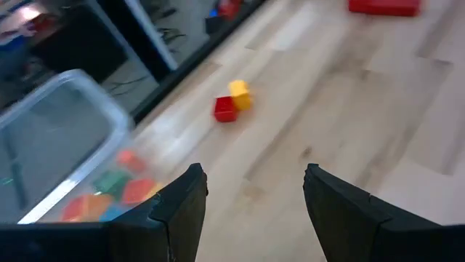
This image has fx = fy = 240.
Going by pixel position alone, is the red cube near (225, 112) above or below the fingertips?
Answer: above
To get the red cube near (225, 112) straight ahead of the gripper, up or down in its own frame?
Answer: down
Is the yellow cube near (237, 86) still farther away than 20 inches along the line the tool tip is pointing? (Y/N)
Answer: N
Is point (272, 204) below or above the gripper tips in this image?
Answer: below
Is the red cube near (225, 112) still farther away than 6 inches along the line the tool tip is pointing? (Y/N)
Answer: Y
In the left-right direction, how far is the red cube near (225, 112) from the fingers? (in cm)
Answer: left 2.4 centimetres
